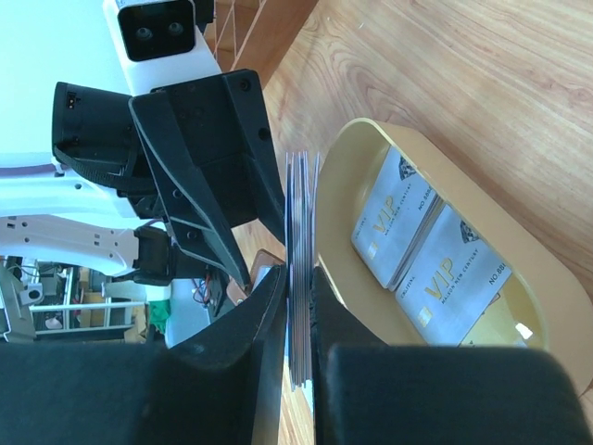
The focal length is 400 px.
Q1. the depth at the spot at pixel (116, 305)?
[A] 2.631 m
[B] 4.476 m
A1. B

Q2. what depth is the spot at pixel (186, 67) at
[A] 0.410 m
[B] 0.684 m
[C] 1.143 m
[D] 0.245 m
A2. D

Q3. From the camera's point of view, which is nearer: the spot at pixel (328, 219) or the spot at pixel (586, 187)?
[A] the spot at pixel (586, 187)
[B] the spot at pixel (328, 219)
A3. A

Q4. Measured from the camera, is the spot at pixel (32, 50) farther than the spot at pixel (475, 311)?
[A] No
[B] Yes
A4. B

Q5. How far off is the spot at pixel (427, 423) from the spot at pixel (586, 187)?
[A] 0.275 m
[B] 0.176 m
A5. B

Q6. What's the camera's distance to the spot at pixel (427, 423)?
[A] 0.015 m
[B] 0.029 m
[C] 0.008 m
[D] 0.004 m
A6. B

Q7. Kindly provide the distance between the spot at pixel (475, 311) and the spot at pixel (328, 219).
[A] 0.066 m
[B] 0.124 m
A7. B

